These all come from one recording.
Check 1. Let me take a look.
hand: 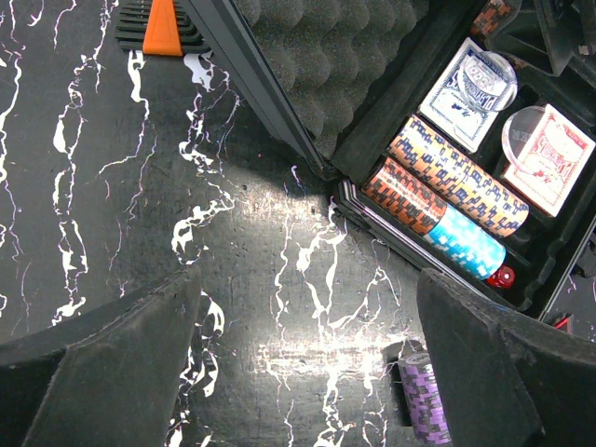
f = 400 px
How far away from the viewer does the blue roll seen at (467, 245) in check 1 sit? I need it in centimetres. 33.5 centimetres
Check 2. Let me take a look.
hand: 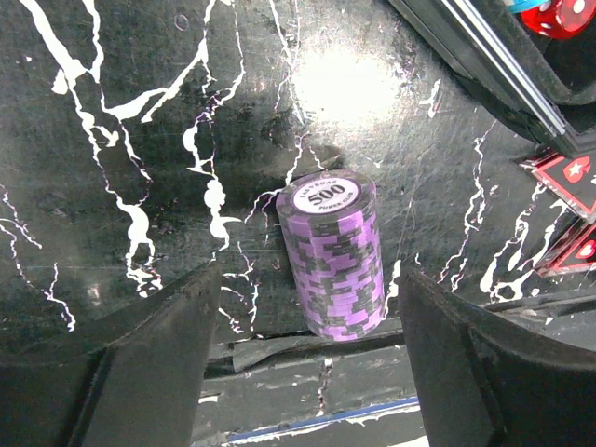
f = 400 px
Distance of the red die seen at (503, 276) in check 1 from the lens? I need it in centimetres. 35.9 centimetres
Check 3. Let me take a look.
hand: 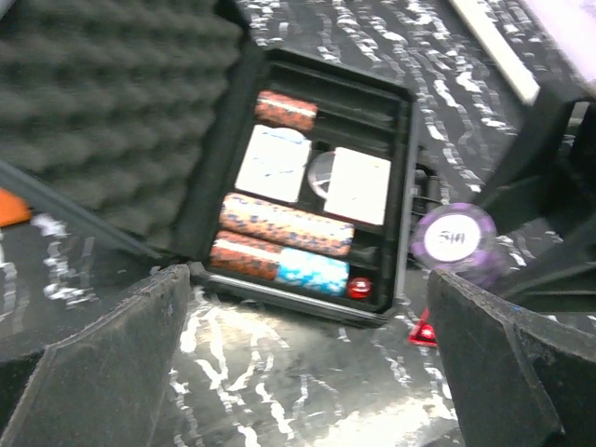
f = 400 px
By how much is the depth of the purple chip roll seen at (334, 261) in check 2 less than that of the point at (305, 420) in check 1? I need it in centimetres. 19.3 centimetres
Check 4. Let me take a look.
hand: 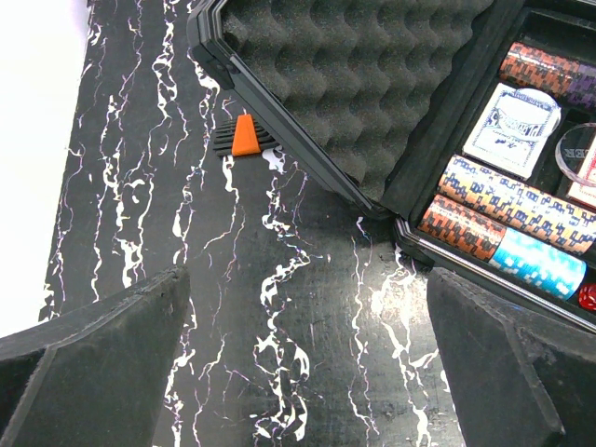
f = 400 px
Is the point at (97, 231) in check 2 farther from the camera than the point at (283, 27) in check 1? no
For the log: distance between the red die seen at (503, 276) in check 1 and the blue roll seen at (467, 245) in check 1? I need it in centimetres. 5.8 centimetres
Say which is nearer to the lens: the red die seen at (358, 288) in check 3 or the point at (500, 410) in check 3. the point at (500, 410) in check 3
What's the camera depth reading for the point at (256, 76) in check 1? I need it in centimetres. 22.0 centimetres
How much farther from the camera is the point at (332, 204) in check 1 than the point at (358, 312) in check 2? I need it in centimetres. 19.6 centimetres
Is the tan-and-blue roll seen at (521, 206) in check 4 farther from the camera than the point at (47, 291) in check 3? no
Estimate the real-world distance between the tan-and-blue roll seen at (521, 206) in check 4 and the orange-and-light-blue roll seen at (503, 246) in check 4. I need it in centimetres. 4.2 centimetres
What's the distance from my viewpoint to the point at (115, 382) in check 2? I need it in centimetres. 7.3 centimetres
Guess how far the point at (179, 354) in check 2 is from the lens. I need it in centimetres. 10.7 centimetres
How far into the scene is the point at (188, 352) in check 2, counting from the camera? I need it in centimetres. 11.5 centimetres
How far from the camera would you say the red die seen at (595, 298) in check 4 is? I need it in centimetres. 32.3 centimetres
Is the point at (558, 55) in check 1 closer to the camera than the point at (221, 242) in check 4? yes
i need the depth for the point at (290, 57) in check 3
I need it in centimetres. 52.3 centimetres
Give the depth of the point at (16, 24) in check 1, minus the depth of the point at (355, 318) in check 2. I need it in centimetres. 16.4 centimetres
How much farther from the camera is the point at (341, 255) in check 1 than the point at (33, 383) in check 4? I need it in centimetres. 29.6 centimetres
